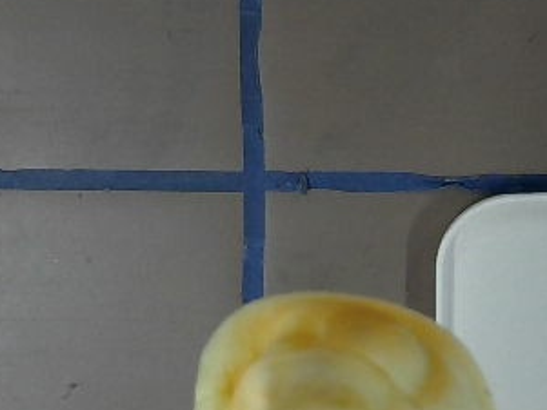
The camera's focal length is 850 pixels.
What's the depth of the spot at pixel (406, 205) in this frame?

39.8 cm

Give the 3D distance separating the spot at pixel (406, 205) and the spot at pixel (137, 316).

14.3 cm

What's the depth to the spot at pixel (289, 20)?

37.8 cm

